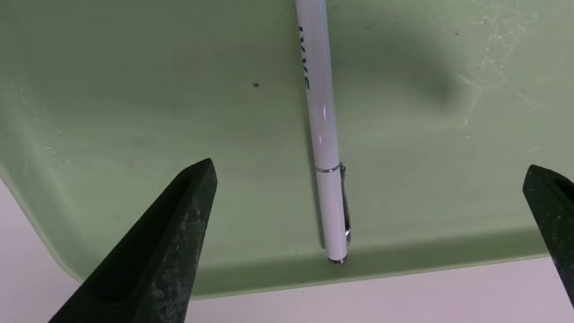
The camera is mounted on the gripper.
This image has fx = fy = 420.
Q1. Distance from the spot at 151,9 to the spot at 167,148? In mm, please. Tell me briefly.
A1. roughly 48 millimeters

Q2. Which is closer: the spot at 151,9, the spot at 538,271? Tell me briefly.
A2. the spot at 151,9

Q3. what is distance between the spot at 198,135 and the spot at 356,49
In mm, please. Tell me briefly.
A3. About 64 millimeters, straight-line.

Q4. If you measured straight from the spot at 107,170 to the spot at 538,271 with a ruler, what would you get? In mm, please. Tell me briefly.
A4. Around 202 millimeters.

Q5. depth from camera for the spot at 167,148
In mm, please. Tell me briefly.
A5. It's 159 millimeters away.

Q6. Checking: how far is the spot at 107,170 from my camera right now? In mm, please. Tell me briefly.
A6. Looks like 164 millimeters.

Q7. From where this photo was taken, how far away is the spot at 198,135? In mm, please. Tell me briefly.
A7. Depth: 157 millimeters.

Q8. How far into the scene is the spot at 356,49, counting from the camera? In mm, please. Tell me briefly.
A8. Roughly 140 millimeters from the viewpoint.

